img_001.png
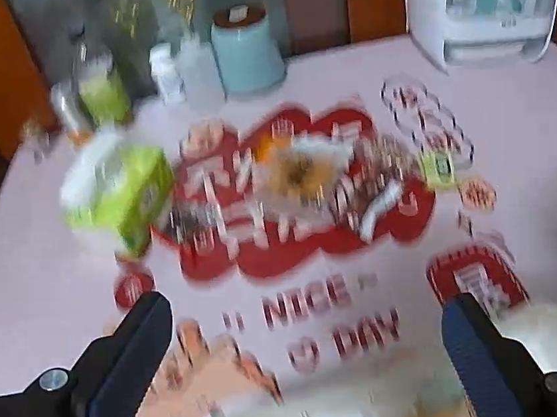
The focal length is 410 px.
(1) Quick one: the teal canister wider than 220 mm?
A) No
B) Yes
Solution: A
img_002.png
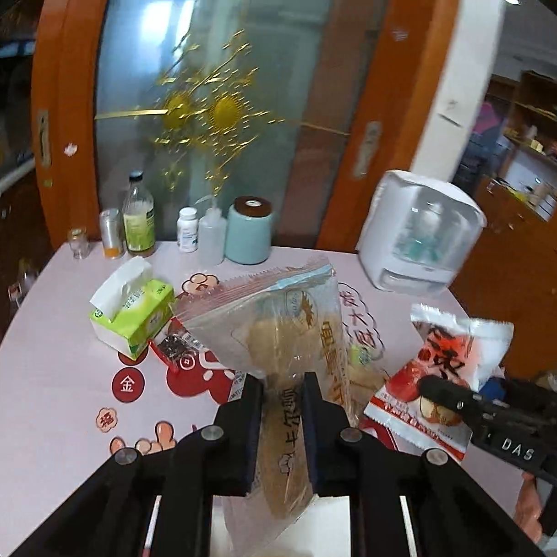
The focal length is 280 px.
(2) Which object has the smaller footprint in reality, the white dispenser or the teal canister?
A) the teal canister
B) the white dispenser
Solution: A
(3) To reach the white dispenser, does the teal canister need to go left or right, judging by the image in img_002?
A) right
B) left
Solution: A
